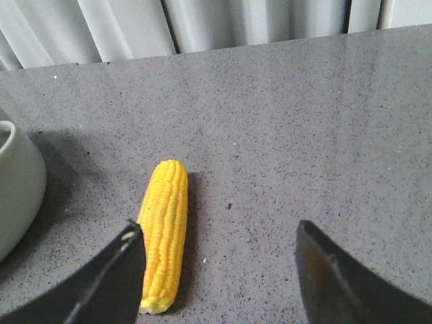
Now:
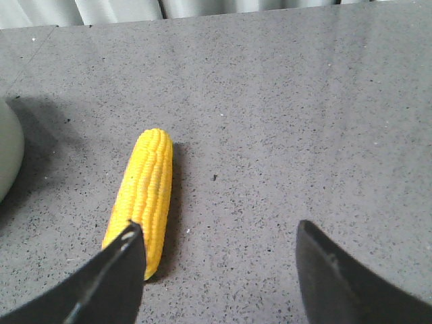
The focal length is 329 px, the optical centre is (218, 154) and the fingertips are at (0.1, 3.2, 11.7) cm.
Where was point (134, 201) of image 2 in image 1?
[151, 232]
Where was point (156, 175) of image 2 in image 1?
[173, 206]
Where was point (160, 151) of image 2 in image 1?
[175, 182]
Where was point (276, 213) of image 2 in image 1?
[292, 241]
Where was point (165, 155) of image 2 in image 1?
[180, 185]
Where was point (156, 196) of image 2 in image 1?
[173, 226]
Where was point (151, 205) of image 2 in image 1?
[168, 236]
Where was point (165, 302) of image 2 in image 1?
out of view
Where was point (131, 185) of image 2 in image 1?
[149, 217]
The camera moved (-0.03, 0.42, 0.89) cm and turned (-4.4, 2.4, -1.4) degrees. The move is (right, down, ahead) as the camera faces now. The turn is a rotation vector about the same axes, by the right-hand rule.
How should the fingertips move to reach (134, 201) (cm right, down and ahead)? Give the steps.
Same point in image 1: (151, 232)
Lens distortion: small
Without the rotation = (151, 232) rotated by (4.4, -2.4, 1.4) degrees = (136, 205)
Disparity in y = 205 - 201 = 4 px, too small to triangulate
Estimated depth ≈ 28.7 cm
Right of the camera = (x - centre x) · depth / focal length = (134 - 218) · 28.7 / 329 = -7.3 cm
Down from the camera = (y - centre y) · depth / focal length = (201 - 154) · 28.7 / 329 = 4.1 cm
From the fingertips = (right, down, depth) - fingertips = (-7.3, 4.1, 28.7) - (0.1, 3.2, 11.7) = (-7.4, 0.9, 17.0) cm
Would the fingertips close on that exact spot? no
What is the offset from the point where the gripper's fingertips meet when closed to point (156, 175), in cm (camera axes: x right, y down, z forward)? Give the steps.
Same point in image 1: (173, 206)
Lens distortion: small
Without the rotation = (173, 206) rotated by (4.4, -2.4, 1.4) degrees = (158, 179)
Disparity in y = 179 - 175 = 4 px, too small to triangulate
Estimated depth ≈ 31.1 cm
Right of the camera = (x - centre x) · depth / focal length = (156 - 218) · 31.1 / 329 = -5.9 cm
Down from the camera = (y - centre y) · depth / focal length = (175 - 154) · 31.1 / 329 = 2.0 cm
From the fingertips = (right, down, depth) - fingertips = (-5.9, 2.0, 31.1) - (0.1, 3.2, 11.7) = (-6.0, -1.2, 19.4) cm
Would the fingertips close on that exact spot? no
